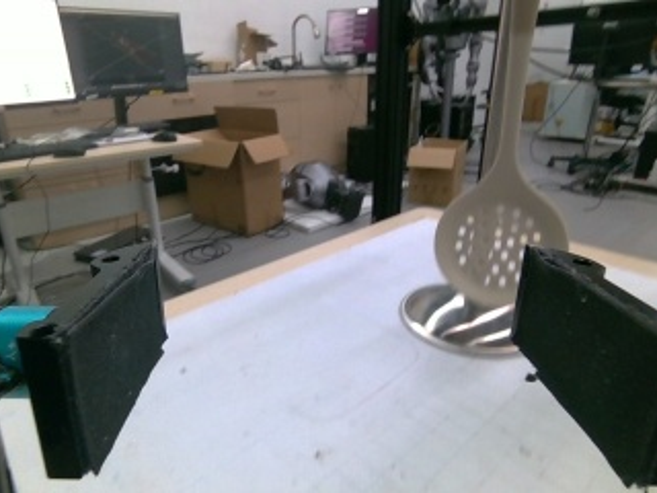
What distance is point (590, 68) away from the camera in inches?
163.06

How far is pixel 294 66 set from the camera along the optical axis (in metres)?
3.318

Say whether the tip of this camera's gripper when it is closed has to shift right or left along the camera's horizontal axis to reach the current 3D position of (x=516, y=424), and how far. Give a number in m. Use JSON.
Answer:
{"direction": "right", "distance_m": 0.141}

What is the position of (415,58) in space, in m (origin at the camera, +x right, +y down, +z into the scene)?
(0.686, -1.495, 3.599)

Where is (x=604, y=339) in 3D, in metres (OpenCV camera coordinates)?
(0.044, 0.015, 0.075)

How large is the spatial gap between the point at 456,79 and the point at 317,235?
7.013ft

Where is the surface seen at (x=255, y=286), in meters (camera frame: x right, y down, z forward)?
(-0.092, 0.050, 0.554)

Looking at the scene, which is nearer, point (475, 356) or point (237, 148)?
point (475, 356)

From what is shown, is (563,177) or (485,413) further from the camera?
(563,177)

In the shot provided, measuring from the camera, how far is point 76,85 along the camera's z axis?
1.608m

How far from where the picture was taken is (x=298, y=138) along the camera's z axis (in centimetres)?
327.1

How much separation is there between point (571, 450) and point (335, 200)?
2402 millimetres

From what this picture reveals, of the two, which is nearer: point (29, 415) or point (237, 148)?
point (29, 415)

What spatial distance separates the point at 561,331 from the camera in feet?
0.281

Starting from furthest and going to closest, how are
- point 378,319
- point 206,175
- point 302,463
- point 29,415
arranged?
point 206,175 > point 378,319 > point 29,415 > point 302,463

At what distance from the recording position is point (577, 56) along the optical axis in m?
3.747

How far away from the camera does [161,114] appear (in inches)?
97.89

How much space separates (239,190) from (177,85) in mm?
635

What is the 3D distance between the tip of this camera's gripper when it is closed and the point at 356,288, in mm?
438

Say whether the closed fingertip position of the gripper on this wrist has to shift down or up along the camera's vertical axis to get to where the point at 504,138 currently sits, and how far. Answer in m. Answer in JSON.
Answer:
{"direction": "up", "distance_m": 0.101}

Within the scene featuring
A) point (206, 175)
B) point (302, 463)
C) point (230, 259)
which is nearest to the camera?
point (302, 463)

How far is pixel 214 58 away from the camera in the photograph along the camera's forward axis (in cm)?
309.6

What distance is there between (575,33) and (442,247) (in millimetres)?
4119

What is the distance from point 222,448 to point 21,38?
170.3 cm

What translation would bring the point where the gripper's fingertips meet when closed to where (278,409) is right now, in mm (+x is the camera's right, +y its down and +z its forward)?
(-42, 125, 245)

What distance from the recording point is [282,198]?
8.553ft

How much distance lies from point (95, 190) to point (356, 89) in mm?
2328
